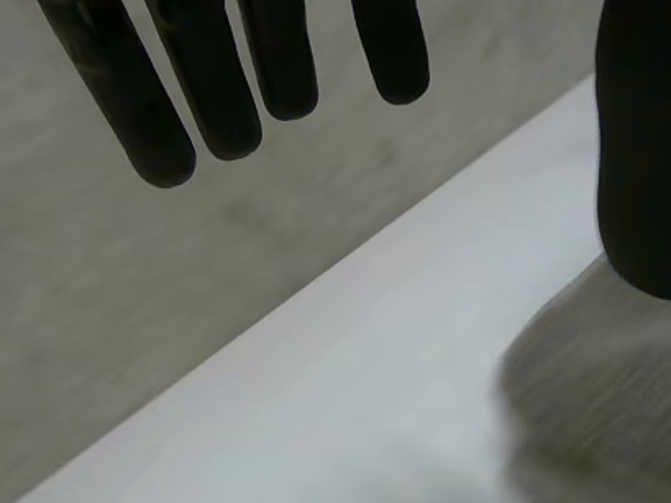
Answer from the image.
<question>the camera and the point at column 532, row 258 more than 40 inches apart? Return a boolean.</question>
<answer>false</answer>
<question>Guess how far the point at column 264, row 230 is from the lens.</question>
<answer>about 27.2 inches</answer>
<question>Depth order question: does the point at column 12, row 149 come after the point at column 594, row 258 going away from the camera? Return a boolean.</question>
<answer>true</answer>
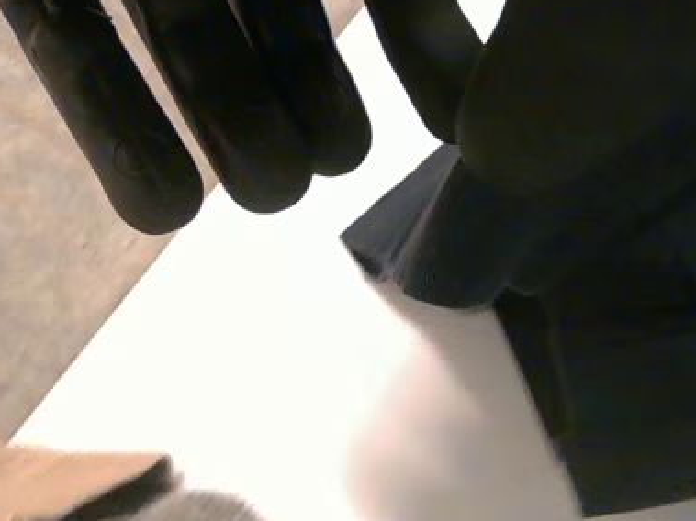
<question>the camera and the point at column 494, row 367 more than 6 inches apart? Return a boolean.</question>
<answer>true</answer>
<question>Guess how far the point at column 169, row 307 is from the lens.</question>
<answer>about 18.8 inches</answer>
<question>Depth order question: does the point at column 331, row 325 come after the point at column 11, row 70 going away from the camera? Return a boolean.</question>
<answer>false</answer>
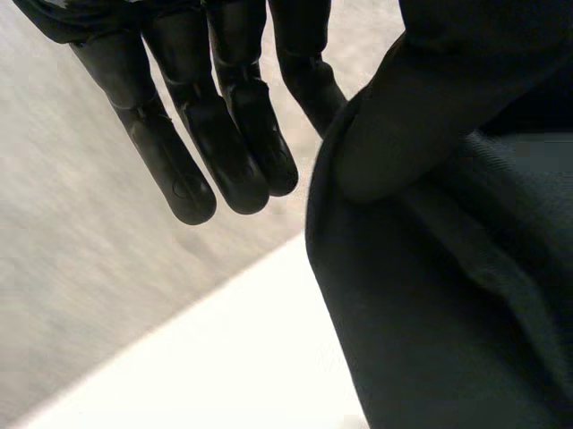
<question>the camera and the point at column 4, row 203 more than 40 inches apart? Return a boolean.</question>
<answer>false</answer>
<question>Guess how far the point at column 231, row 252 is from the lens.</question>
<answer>about 26.5 inches</answer>
